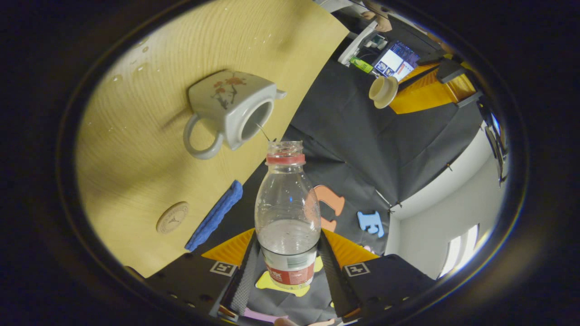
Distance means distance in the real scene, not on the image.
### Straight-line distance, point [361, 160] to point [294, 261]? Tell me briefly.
Estimated: 120.9 centimeters.

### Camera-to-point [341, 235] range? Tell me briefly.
84.6 centimeters.

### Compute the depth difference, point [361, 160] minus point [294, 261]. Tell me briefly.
Estimated 104.1 centimeters.

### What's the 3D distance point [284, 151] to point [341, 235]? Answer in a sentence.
The distance is about 98.0 centimeters.

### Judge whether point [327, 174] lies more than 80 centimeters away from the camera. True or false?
true

